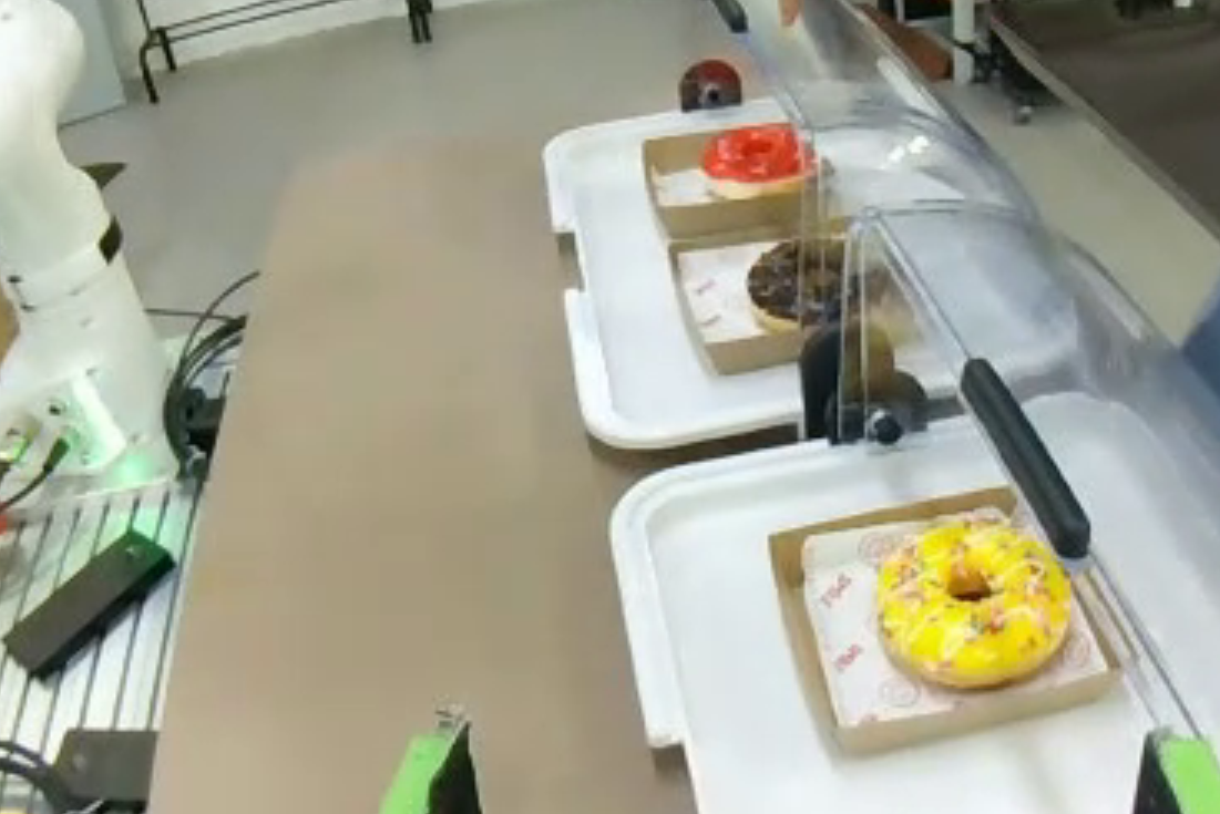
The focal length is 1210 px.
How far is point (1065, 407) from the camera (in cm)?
70.3
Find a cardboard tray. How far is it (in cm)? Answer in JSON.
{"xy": [985, 709], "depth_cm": 52.6}
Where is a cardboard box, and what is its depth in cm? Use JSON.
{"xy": [895, 715], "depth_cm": 53.8}
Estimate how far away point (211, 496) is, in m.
0.707
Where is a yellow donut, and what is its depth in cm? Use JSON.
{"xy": [969, 599], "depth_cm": 56.3}
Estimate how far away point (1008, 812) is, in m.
0.494
